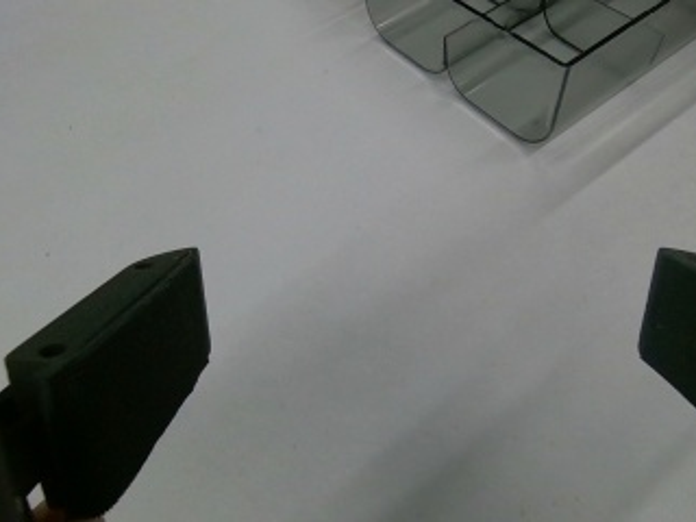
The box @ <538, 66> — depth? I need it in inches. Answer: around 6.2 inches
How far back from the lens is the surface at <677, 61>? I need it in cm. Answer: around 20.0 centimetres
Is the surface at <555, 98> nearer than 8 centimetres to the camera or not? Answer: no
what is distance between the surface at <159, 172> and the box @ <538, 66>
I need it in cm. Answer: around 16.5 centimetres
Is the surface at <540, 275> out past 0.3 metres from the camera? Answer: no
